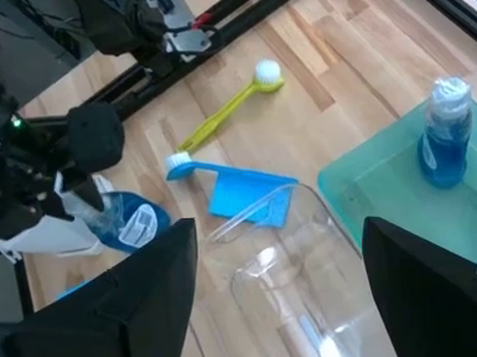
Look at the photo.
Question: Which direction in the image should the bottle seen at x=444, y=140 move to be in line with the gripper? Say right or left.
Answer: Left

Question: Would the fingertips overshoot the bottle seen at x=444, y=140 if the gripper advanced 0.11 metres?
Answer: No

